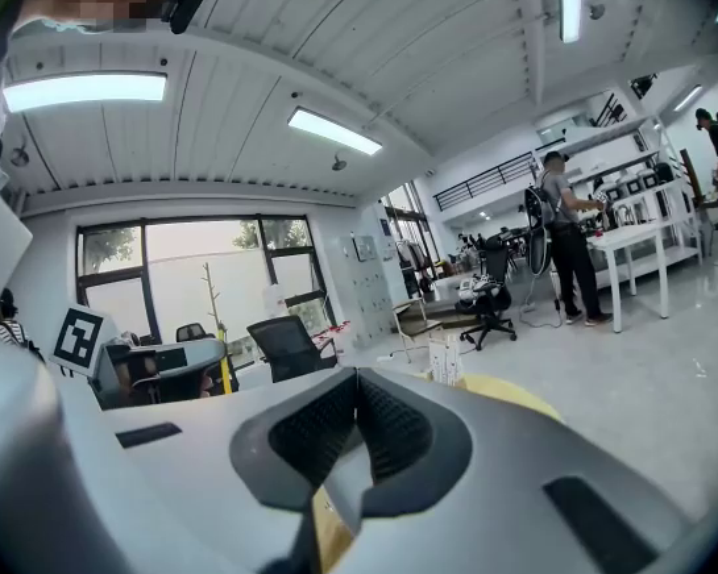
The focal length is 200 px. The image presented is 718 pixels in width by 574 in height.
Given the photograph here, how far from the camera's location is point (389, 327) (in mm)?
3705

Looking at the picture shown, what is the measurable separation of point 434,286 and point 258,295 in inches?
169.12

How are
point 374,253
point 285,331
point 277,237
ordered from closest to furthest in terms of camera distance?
point 285,331, point 277,237, point 374,253

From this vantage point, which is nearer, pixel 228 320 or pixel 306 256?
pixel 228 320

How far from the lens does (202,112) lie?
1167mm

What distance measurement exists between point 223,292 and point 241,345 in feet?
2.73

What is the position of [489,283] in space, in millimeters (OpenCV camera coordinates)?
(1364, -20, 1880)

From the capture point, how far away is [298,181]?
3.02 metres

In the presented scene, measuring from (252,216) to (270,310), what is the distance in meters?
1.81

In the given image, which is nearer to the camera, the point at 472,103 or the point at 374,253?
the point at 472,103

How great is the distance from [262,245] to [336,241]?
4.107 ft

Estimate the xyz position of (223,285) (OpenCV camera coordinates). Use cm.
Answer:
(-202.7, -0.7, 263.4)

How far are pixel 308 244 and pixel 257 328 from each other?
8.575ft

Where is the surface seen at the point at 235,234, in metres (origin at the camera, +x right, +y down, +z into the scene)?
(-2.008, -0.825, 2.841)

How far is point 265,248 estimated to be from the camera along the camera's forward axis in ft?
10.18

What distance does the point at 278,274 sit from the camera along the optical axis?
3.28m

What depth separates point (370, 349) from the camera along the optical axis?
10.279 feet

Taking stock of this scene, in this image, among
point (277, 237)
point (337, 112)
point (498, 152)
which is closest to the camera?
point (337, 112)

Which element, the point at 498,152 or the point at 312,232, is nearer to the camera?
the point at 312,232

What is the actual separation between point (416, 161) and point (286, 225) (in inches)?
107.87

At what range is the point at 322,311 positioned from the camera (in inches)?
147.32

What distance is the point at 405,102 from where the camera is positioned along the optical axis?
1.82 metres

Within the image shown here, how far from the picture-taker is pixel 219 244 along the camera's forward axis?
8.710 feet
